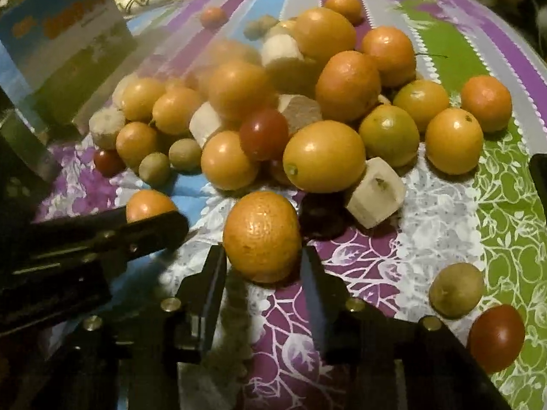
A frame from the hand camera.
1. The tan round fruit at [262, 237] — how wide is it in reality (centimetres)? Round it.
3 centimetres wide.
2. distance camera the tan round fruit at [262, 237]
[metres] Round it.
Its depth is about 0.11 metres.
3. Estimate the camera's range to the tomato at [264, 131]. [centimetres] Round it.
It's roughly 13 centimetres from the lens.
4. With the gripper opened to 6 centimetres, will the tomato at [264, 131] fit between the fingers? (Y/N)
Y
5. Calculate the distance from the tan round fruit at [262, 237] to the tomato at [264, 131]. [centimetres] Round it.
I'd say 5 centimetres.
